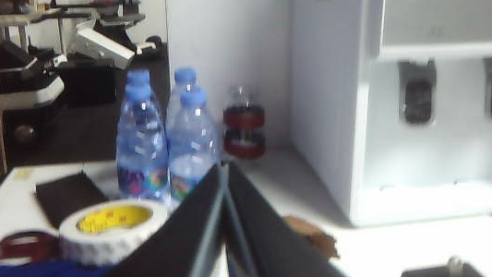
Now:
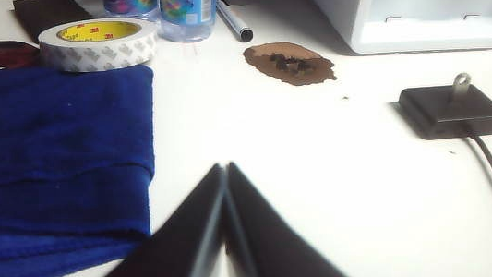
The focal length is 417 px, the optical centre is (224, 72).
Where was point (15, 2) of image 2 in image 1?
[37, 186]
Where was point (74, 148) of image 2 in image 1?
out of view
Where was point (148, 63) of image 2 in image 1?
hidden
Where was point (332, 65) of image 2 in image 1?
[335, 241]
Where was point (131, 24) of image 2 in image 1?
[144, 209]
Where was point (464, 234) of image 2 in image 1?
out of view
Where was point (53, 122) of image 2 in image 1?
out of view
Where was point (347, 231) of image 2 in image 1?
out of view
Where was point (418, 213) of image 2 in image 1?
out of view
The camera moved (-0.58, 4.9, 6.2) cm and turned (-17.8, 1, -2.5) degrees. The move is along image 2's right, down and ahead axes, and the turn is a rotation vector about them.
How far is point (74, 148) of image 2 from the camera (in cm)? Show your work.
Match in image 1: out of view, so can't triangulate
Estimated depth ≈ 29.9 cm
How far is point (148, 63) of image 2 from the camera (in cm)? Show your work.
Match in image 1: hidden, so can't triangulate
Estimated depth ≈ 46.4 cm
